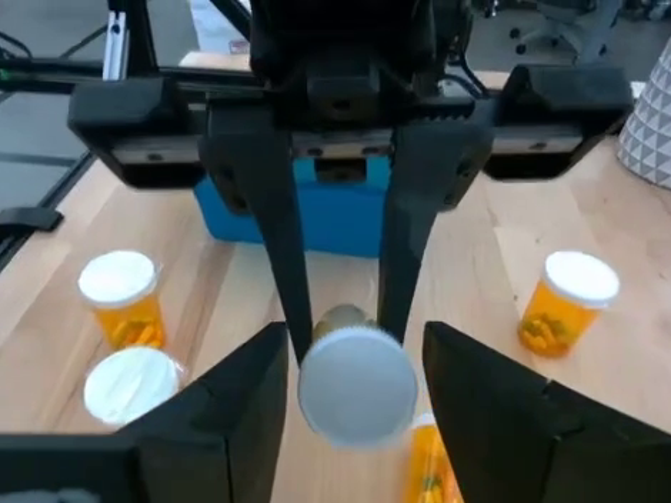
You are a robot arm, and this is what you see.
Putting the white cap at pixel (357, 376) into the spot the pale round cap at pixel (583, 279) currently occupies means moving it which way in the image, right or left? right
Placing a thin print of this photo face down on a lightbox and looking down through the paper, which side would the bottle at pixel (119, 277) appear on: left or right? right
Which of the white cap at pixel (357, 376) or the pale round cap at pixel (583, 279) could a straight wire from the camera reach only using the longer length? the pale round cap
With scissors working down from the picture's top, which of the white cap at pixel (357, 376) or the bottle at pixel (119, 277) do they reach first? the bottle
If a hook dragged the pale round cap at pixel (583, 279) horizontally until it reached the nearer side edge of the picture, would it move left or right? right
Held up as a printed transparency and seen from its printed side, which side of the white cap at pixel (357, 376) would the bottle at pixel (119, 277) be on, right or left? left
